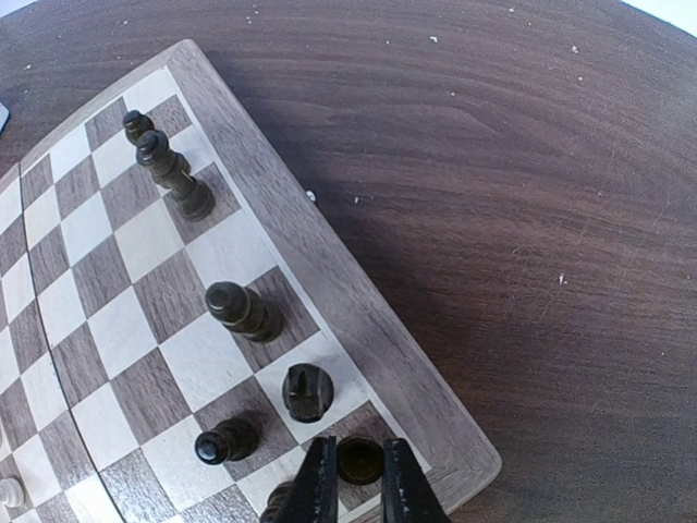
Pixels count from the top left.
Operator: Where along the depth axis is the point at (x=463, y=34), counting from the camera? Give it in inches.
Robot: 8.6
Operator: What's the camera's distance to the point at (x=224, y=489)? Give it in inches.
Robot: 4.4
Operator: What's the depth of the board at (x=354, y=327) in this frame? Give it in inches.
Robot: 5.2
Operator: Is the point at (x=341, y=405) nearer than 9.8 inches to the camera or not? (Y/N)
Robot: Y
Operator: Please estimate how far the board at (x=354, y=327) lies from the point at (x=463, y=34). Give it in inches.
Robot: 8.4
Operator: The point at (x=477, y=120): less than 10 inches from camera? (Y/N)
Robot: Y
